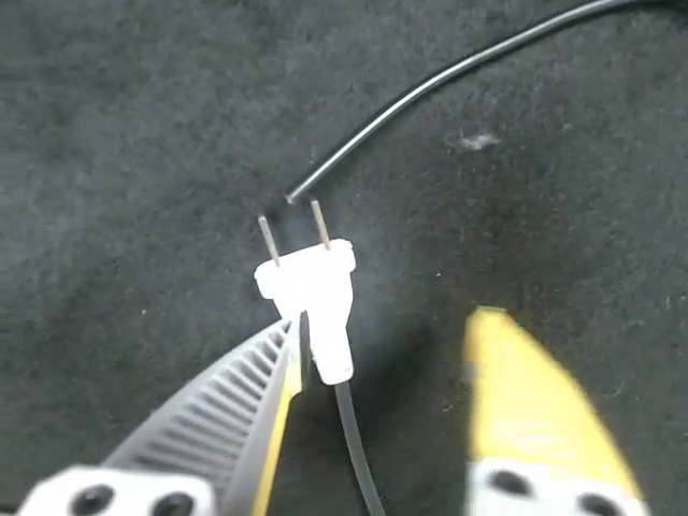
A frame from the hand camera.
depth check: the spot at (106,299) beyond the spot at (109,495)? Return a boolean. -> True
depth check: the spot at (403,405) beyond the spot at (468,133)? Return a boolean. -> True
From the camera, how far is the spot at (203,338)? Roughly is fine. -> 13 centimeters
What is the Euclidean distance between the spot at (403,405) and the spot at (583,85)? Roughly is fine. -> 10 centimeters
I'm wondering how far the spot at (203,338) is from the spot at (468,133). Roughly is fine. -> 9 centimeters
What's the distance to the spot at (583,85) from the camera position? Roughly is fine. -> 13 centimeters
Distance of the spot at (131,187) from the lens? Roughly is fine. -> 12 centimeters
